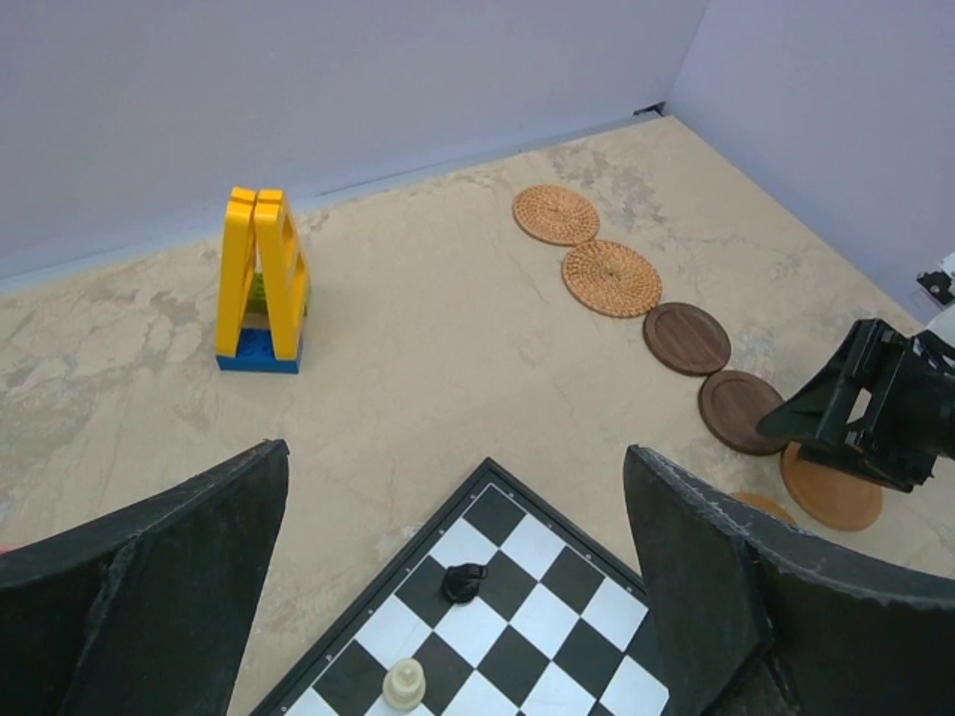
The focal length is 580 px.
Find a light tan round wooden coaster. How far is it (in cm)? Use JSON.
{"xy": [837, 498], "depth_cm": 49.8}
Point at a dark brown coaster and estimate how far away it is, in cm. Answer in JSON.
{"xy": [684, 336], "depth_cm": 58.0}
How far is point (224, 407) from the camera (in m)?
0.466
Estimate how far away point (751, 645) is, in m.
0.079
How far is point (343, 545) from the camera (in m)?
0.418
